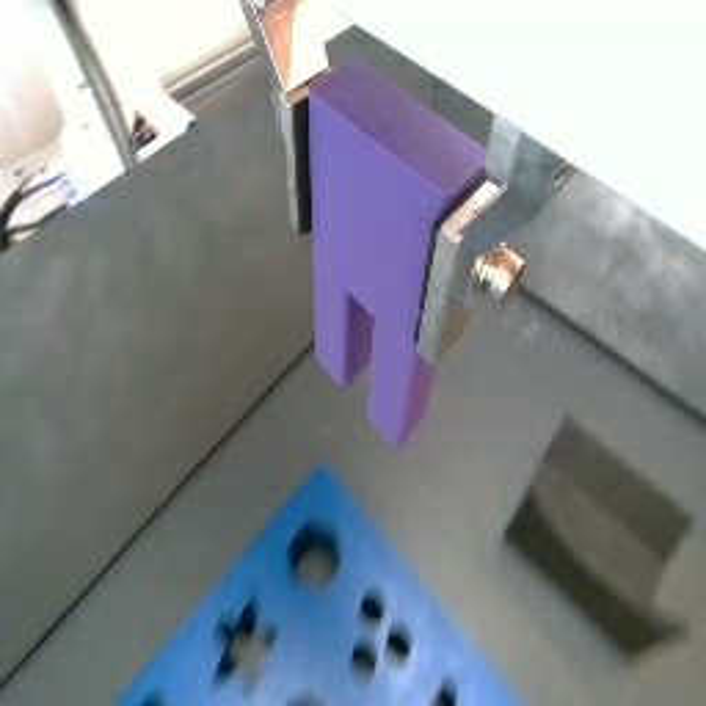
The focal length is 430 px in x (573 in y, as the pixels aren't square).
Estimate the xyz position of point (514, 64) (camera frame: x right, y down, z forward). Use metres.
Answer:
(0.029, -0.037, 0.072)

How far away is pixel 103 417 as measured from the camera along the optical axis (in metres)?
0.38

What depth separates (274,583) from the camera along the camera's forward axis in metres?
0.33

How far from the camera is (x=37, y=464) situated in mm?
351

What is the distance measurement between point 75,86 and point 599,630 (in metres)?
0.63

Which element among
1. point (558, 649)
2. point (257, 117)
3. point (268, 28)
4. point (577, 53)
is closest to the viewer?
point (577, 53)

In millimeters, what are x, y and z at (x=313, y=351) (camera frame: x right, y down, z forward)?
(-36, -4, 499)

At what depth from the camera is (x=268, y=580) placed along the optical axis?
1.091ft

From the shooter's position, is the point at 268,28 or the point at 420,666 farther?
the point at 420,666

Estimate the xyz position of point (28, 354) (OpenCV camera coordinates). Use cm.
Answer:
(-25.6, -0.1, 34.6)

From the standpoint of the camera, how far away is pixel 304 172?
0.15 metres

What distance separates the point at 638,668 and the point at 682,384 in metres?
0.23

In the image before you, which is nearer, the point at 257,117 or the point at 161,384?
the point at 161,384

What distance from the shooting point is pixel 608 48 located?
61 millimetres

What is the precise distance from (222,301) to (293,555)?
199mm

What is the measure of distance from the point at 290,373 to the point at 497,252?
390 millimetres

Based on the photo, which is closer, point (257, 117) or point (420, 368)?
point (420, 368)

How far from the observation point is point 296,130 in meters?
0.14

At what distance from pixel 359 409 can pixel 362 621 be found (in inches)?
7.06

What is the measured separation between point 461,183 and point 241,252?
1.194 feet

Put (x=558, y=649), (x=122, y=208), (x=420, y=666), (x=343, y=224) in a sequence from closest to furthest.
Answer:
(x=343, y=224) → (x=420, y=666) → (x=558, y=649) → (x=122, y=208)

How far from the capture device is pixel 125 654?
13.88 inches

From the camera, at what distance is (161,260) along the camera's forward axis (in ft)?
1.32
